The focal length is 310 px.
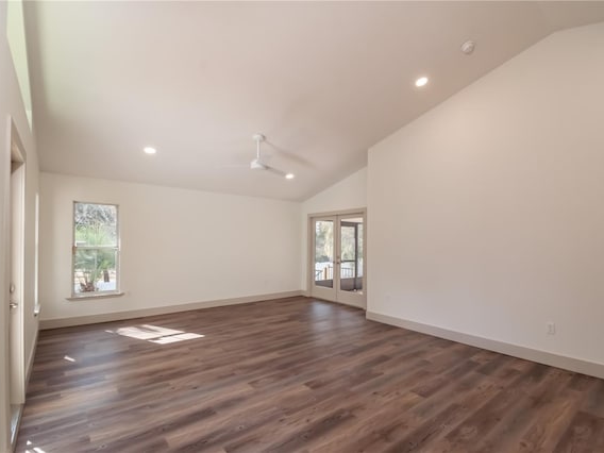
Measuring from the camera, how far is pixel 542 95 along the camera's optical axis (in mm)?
3664

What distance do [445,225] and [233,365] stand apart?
136 inches

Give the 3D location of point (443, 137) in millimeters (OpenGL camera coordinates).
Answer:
(2142, 1337, -4613)

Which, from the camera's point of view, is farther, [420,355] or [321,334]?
[321,334]

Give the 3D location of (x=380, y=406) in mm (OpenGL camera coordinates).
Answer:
(684, -1565, -2691)

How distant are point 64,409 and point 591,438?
4.18 m

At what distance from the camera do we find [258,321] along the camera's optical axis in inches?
221

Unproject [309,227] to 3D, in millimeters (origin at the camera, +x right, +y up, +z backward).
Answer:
(223, -12, -8139)

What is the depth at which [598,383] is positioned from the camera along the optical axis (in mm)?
3097

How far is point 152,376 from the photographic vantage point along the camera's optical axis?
3365mm

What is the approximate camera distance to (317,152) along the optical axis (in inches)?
216

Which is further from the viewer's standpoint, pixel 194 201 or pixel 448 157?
pixel 194 201

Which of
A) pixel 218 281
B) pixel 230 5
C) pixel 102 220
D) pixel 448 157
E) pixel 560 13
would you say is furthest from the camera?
pixel 218 281

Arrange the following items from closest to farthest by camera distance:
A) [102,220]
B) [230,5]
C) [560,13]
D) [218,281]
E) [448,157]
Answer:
1. [230,5]
2. [560,13]
3. [448,157]
4. [102,220]
5. [218,281]

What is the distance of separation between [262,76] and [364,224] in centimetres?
410

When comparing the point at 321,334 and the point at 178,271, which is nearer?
the point at 321,334

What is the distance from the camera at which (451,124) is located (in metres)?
4.52

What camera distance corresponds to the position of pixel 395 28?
123 inches

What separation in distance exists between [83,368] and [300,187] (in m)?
4.99

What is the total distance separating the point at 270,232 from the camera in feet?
25.5

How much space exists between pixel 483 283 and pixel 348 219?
3484mm

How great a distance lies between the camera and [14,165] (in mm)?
2881

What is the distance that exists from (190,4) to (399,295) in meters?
4.67
